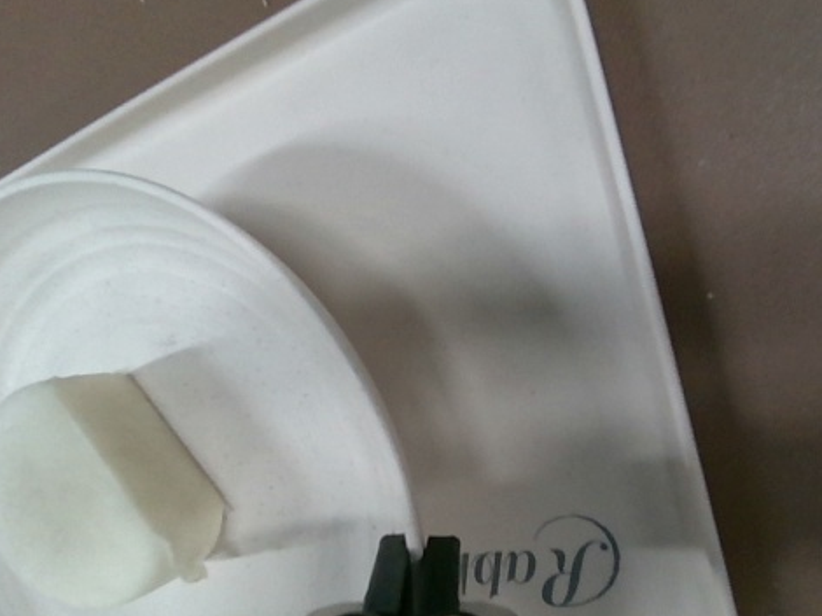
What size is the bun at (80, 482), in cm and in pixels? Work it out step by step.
Physical size ≈ 6.5 cm
Edges: (13, 393), (157, 585)
Size in pixels = √((157 − 13)² + (585 − 393)²) = 240 px
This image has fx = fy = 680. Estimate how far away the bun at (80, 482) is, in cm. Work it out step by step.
Distance from the camera = focal length × physical size ÷ size in pixels = 680 × 6.5 ÷ 240 = 18.4 cm
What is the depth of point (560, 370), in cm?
18.4
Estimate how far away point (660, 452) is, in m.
0.175
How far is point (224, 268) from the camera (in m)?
0.185
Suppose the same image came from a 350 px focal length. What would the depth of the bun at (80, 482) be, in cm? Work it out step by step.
Distance from the camera = focal length × physical size ÷ size in pixels = 350 × 6.5 ÷ 240 = 9.5 cm
